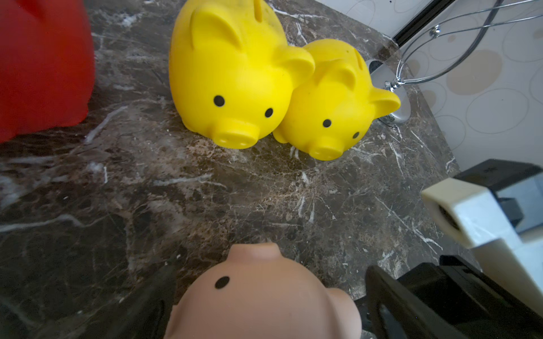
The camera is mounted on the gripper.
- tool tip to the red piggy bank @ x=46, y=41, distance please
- 14.8 centimetres.
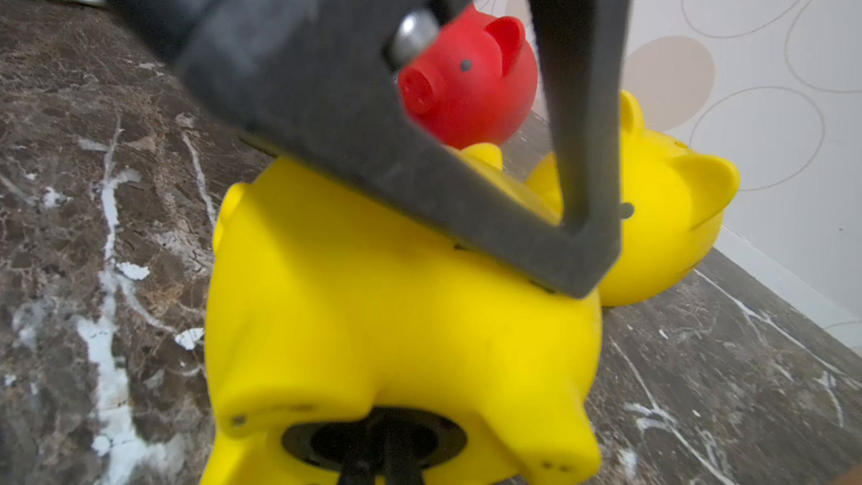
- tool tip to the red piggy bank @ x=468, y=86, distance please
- 22.8 centimetres.
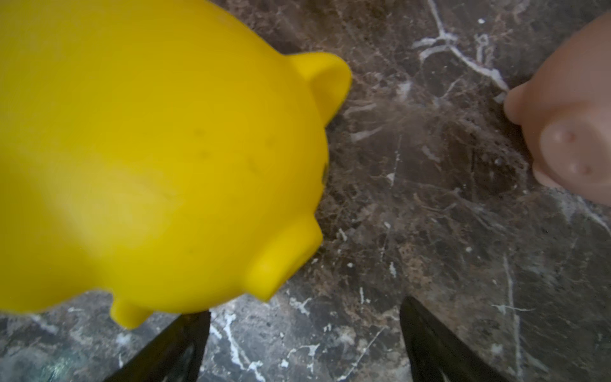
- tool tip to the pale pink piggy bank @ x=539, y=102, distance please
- 16.7 centimetres.
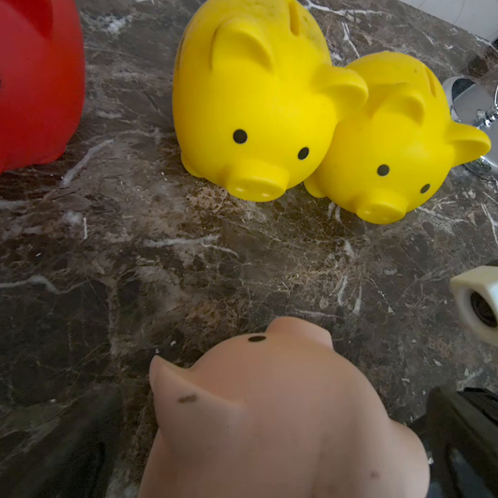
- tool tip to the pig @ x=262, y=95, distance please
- 12.3 centimetres.
